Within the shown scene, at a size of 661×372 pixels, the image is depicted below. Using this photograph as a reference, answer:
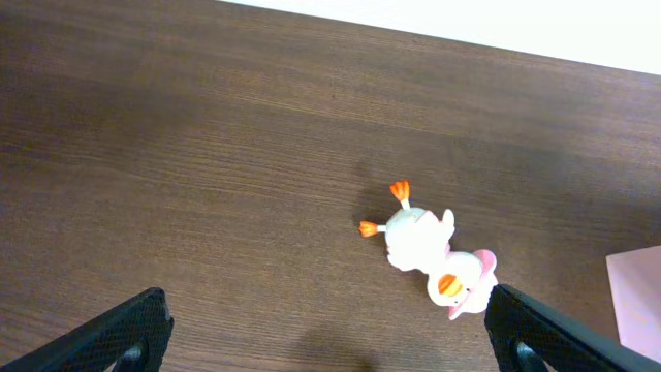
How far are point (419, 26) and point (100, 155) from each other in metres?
0.402

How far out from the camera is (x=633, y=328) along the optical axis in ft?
1.010

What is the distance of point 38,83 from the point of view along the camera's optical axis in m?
0.362

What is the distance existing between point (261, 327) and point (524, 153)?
34.1 cm

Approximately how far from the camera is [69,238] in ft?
1.002

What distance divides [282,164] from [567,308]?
1.042 feet

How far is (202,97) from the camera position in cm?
37.4

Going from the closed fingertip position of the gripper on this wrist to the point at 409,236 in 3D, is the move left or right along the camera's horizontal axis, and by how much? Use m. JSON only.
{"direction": "right", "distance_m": 0.069}

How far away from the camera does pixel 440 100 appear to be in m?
0.404

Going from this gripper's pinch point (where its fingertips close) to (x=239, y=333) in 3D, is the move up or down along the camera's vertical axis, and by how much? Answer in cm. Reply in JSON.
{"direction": "down", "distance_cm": 9.3}

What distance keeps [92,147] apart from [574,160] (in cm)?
53.3

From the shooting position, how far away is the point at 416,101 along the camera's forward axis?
40.0 cm

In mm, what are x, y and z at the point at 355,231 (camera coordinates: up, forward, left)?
(-45, 334, -24)

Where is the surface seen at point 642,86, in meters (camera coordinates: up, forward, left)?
(0.135, 0.444, -0.417)

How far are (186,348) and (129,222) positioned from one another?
0.422ft

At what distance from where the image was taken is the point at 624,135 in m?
0.411

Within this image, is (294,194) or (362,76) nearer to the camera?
(294,194)

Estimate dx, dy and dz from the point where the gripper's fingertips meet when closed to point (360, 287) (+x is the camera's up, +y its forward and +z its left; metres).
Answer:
(-0.061, 0.219, -0.029)

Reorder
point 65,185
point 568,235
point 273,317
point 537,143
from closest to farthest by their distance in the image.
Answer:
point 273,317
point 65,185
point 568,235
point 537,143

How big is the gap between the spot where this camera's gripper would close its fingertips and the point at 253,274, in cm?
23.1

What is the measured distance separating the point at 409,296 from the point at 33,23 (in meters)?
0.521

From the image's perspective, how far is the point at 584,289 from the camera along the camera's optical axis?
1.094ft

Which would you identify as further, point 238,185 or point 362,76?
point 362,76

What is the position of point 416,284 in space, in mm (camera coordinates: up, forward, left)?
(-93, 320, -82)

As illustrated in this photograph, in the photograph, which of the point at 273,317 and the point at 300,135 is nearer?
the point at 273,317

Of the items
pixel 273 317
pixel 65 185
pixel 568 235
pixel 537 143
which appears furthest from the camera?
pixel 537 143

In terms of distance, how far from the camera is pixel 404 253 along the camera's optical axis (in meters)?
0.295
